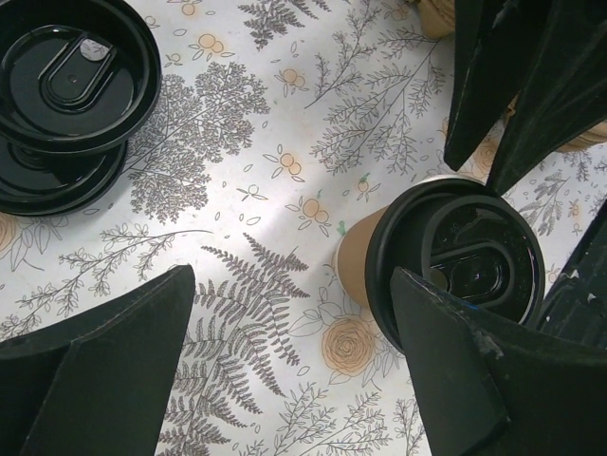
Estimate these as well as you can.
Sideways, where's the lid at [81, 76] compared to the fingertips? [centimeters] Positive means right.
-11.1
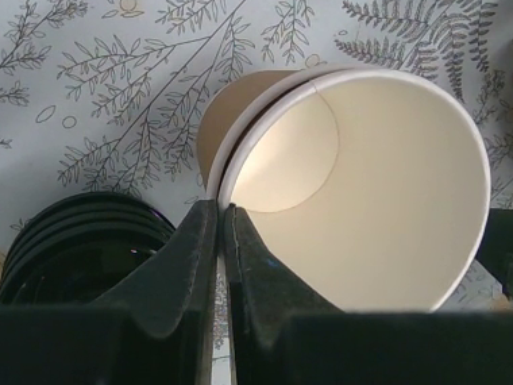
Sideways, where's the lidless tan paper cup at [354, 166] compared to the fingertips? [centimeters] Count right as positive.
5.1
